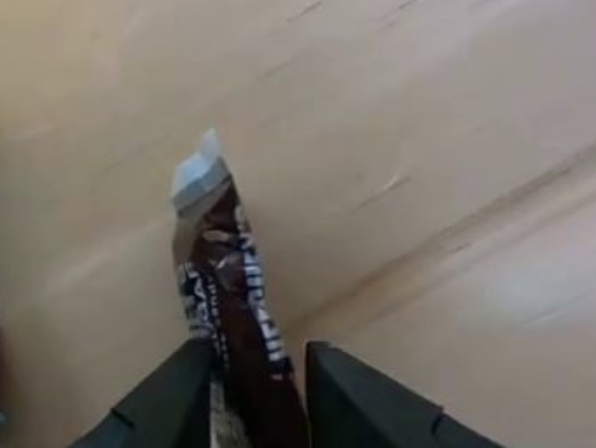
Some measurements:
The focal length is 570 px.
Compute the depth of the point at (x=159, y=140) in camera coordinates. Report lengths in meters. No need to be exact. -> 0.12
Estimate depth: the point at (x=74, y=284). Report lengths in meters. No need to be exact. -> 0.12
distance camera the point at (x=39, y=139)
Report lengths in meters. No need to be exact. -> 0.12
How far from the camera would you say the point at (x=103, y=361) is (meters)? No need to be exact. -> 0.12
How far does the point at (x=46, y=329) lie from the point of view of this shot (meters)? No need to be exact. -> 0.12
